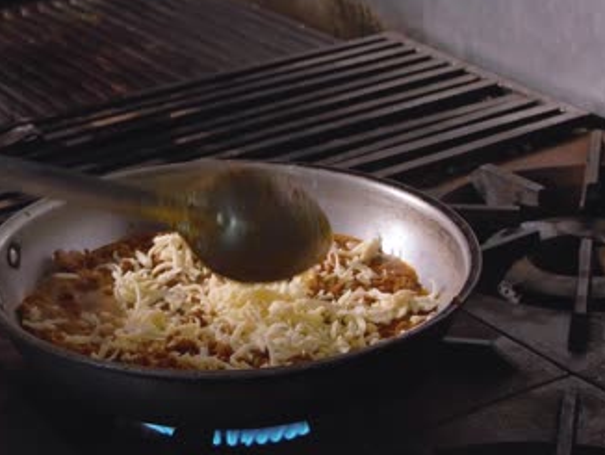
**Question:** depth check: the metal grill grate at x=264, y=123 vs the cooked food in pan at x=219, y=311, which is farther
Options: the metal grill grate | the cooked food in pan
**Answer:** the metal grill grate

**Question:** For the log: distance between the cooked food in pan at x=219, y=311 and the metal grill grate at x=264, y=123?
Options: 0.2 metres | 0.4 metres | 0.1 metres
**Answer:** 0.4 metres

